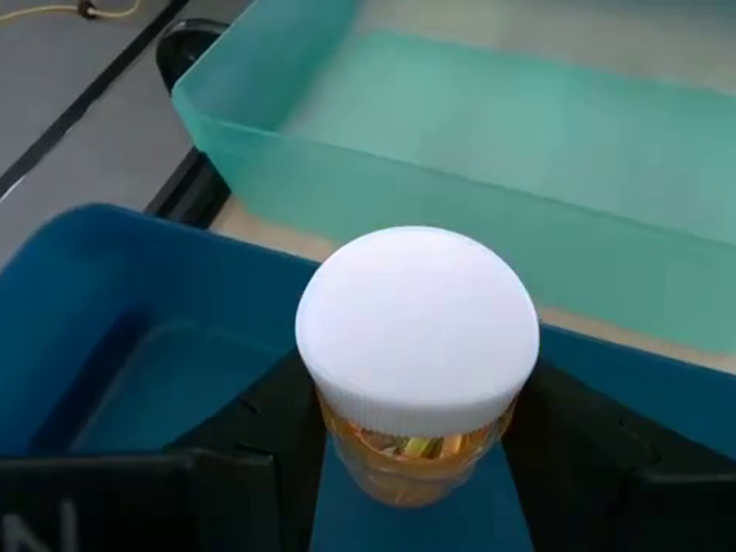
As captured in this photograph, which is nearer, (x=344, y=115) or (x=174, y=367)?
(x=174, y=367)

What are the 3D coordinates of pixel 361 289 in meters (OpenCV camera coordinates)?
(-0.001, 0.002, 0.091)

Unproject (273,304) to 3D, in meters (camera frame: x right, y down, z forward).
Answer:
(-0.033, 0.010, 0.173)

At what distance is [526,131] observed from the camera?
26.7cm

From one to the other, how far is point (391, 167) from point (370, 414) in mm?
112

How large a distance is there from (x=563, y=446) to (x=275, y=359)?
0.143 metres

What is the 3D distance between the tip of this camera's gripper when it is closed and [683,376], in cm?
7.6

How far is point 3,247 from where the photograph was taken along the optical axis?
1.276m

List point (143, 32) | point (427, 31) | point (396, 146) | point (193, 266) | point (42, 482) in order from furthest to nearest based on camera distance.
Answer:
point (143, 32) > point (427, 31) > point (396, 146) > point (193, 266) > point (42, 482)

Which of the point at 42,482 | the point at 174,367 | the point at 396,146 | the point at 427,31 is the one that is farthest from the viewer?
the point at 427,31

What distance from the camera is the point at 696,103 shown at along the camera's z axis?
0.897ft

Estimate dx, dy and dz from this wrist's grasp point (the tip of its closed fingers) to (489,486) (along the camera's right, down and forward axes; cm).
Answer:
(3.1, 5.3, 6.1)

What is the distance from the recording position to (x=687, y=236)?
0.487 ft

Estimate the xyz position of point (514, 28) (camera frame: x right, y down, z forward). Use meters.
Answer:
(0.091, -0.154, 0.307)

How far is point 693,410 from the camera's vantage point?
140 mm

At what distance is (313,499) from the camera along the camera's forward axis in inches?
3.42

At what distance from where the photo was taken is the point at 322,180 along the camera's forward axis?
0.646ft

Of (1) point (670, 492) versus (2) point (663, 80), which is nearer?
(1) point (670, 492)

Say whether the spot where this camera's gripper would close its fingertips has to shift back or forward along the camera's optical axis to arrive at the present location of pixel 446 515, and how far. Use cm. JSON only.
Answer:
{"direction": "forward", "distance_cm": 5.7}

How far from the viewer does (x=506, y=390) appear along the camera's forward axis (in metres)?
0.079

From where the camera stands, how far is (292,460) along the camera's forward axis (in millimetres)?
72

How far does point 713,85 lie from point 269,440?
0.327m

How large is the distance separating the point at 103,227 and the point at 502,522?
16.4 centimetres

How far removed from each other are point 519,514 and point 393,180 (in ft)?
0.405

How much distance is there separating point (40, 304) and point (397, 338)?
0.136 meters

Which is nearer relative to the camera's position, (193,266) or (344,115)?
(193,266)

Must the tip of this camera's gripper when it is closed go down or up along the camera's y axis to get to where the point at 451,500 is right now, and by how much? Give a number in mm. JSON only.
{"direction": "down", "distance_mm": 57}
